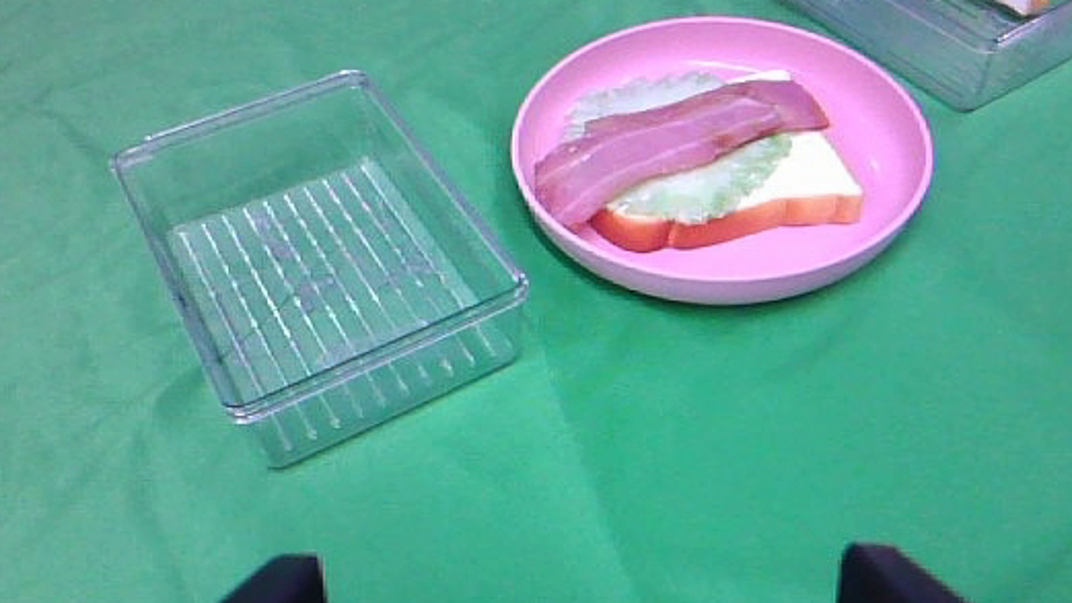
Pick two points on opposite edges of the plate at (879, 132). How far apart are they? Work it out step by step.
Real span ≈ 20.7 cm
Edges: (513, 160), (931, 160)
Apparent span = 931 - 513 = 418 px
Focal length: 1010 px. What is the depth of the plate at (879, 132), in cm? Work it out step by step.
Distance = focal length · real span / apparent span = 1010 · 20.7 / 418 = 50.0 cm
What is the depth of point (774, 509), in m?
0.409
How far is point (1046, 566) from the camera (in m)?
0.390
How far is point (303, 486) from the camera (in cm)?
42.3
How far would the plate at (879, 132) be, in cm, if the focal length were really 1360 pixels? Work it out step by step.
Distance = focal length · real span / apparent span = 1360 · 20.7 / 418 = 67.3 cm
